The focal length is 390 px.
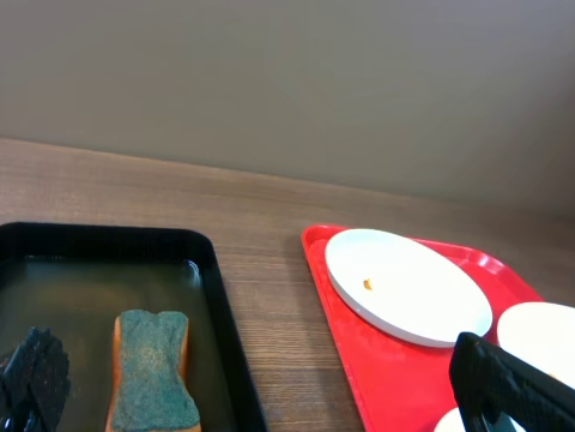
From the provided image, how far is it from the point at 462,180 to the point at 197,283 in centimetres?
54.5

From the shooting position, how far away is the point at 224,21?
19.82 inches

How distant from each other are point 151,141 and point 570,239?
31.66 inches

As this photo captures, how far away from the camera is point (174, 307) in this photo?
30.9 cm

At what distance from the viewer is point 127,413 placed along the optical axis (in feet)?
0.704

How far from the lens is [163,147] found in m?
0.577

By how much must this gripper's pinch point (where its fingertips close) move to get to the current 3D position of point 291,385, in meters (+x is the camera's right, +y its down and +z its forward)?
(0.010, 0.093, 0.196)

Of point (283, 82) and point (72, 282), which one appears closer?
point (72, 282)

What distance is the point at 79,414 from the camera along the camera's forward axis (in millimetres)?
218

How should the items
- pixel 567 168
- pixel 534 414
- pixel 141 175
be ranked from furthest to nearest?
pixel 567 168 > pixel 141 175 > pixel 534 414

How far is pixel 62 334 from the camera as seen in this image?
0.256m

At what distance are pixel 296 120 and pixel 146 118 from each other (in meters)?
0.222

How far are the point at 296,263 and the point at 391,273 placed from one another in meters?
0.122

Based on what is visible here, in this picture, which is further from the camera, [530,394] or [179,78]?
[179,78]

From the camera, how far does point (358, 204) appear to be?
2.007 feet

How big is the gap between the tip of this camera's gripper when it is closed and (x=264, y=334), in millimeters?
237

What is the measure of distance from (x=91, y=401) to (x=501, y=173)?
28.13 inches

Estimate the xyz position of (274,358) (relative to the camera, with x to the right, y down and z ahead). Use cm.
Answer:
(-1.0, 11.2, 30.7)

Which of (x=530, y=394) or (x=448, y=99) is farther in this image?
(x=448, y=99)

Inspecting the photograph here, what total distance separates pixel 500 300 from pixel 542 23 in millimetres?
397

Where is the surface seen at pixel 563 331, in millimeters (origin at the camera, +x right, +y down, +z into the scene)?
(300, 126, 441)

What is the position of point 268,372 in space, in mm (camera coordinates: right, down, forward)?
(-14, 118, 293)

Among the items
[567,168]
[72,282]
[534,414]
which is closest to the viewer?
[534,414]

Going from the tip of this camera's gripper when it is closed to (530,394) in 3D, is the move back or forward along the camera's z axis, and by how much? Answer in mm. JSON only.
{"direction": "back", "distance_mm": 24}

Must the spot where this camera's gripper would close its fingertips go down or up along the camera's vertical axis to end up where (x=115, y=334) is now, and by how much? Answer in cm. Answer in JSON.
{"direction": "down", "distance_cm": 4.8}

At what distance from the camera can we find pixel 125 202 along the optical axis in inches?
16.11

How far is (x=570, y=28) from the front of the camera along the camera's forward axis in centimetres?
58.2
